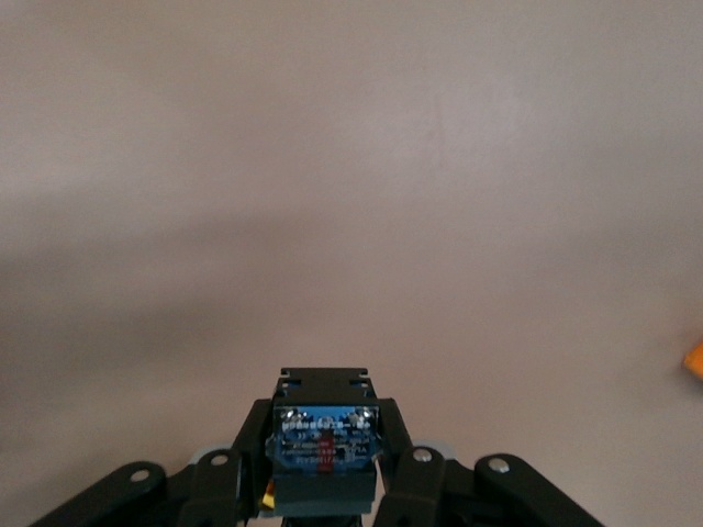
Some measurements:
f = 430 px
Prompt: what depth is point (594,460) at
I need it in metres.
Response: around 0.541 m

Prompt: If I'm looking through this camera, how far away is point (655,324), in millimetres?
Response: around 505 mm

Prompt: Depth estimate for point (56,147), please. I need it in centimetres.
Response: around 42.9 cm

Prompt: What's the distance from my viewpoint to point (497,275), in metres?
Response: around 0.482 m

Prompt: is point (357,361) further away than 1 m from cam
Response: nope

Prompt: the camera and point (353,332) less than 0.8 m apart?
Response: yep

